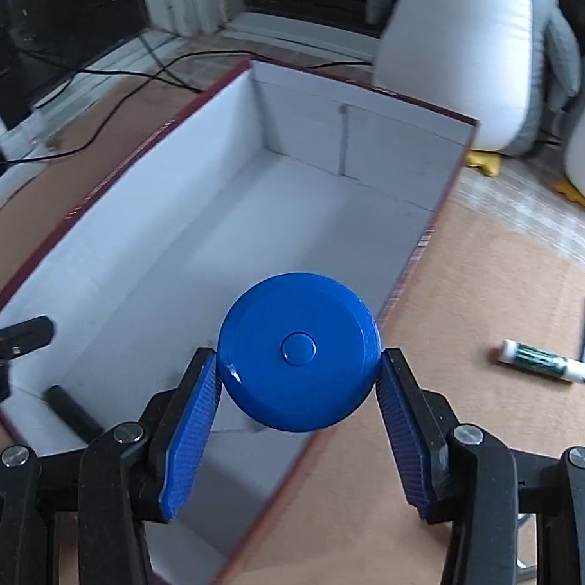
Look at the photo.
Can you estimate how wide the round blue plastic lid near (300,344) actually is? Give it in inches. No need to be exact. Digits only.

2

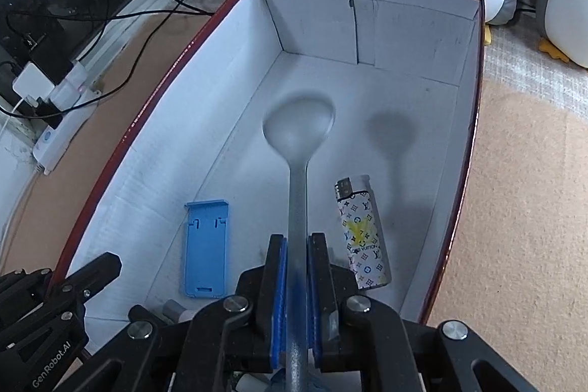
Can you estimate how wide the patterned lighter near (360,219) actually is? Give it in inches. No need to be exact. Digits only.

1

